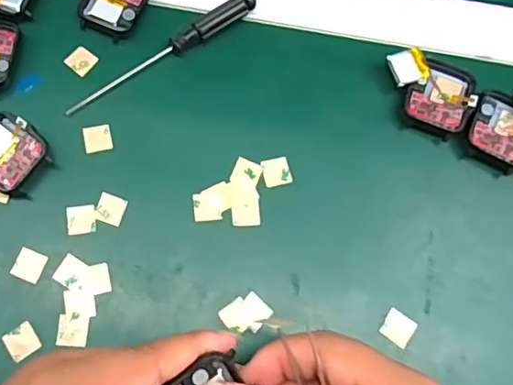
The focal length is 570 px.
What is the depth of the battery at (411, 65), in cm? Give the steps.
Edge pixels: (391, 74), (428, 63)
Real size ~ 2.2 cm
Size in pixels = sqrt((428 - 391)**2 + (74 - 63)**2) = 39 px
Distance = focal length * real size / size in pixels = 570 * 2.2 / 39 = 32.2 cm
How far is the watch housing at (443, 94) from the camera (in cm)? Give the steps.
Edge pixels: (406, 86), (472, 112)
Real size ~ 4.2 cm
Size in pixels = sqrt((472 - 406)**2 + (112 - 86)**2) = 71 px
Distance = focal length * real size / size in pixels = 570 * 4.2 / 71 = 33.7 cm
